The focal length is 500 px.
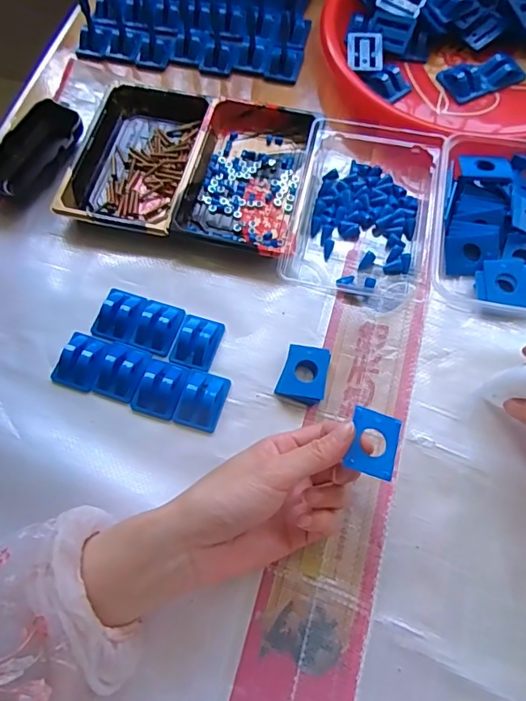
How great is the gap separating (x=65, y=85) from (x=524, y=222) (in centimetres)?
47.1

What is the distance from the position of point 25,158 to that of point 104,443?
0.954ft

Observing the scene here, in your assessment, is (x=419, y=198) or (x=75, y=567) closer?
(x=75, y=567)

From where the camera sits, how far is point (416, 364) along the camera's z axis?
392mm

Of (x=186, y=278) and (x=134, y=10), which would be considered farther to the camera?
(x=134, y=10)

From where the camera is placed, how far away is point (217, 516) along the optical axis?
0.284 metres

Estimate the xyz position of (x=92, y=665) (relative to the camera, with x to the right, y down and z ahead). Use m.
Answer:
(-0.091, 0.168, 0.266)

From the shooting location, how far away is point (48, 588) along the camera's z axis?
0.265 metres

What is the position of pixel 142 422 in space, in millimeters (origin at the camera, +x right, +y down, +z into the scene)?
(-93, 55, 385)

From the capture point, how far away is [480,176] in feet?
1.412

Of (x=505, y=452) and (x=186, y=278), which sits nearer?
(x=505, y=452)

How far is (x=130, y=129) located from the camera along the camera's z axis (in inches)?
19.53

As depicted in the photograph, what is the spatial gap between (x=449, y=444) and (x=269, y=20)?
481 mm

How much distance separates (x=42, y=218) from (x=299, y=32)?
0.335 metres

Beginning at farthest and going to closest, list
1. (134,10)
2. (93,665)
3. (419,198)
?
1. (134,10)
2. (419,198)
3. (93,665)

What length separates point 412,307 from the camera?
1.355ft

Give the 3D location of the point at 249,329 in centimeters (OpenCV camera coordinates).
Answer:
(-1.1, -1.7, 41.1)

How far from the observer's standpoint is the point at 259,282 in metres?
0.428

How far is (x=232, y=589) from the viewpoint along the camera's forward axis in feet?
1.104

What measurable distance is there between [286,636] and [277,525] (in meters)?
0.073

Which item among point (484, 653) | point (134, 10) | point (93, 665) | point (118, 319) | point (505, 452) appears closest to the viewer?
point (93, 665)

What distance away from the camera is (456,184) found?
0.427m

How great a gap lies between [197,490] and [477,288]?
11.00 inches
